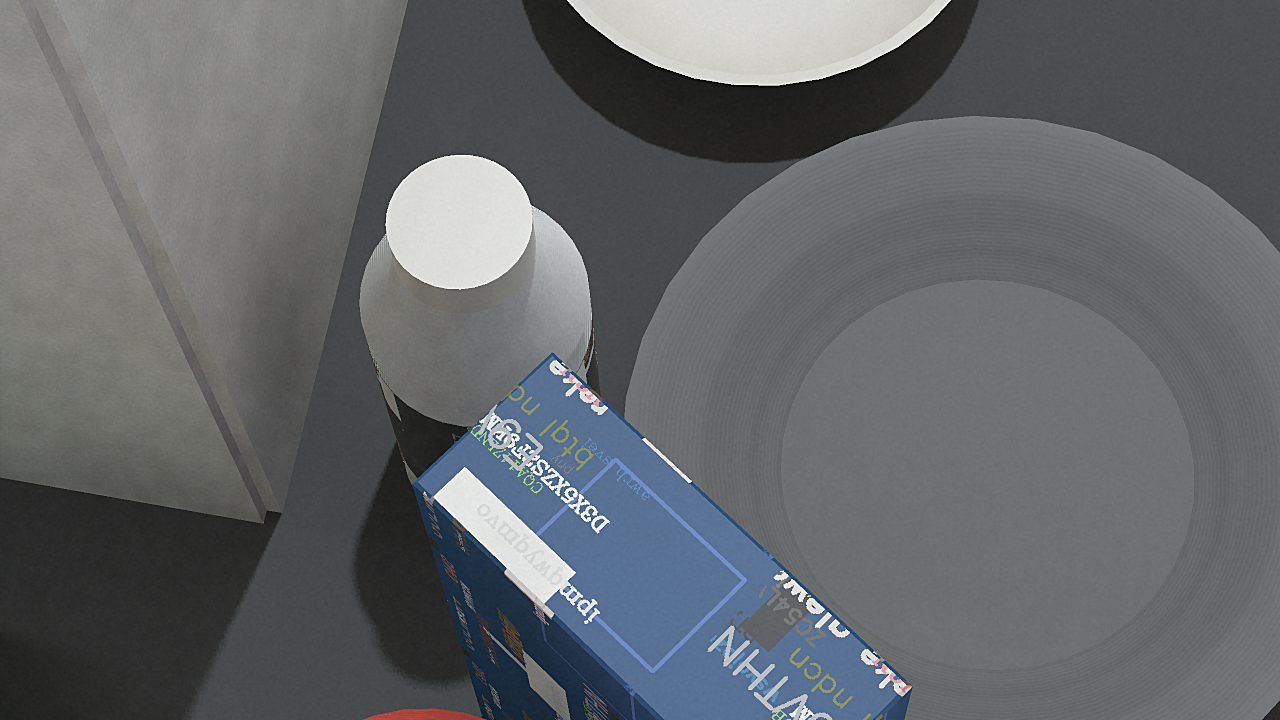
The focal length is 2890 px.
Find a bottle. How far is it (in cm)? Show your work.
Pixel: (468, 302)
Edge pixels: (366, 338), (585, 271)
Apparent size = sqrt((585 - 366)**2 + (338 - 271)**2) = 229 px
Actual size ~ 4.9 cm
Distance = focal length * actual size / apparent size = 2890 * 4.9 / 229 = 61.8 cm
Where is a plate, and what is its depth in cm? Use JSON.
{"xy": [996, 416], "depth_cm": 70.8}
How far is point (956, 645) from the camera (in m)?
0.687
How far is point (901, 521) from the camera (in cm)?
69.9
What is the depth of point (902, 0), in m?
0.739
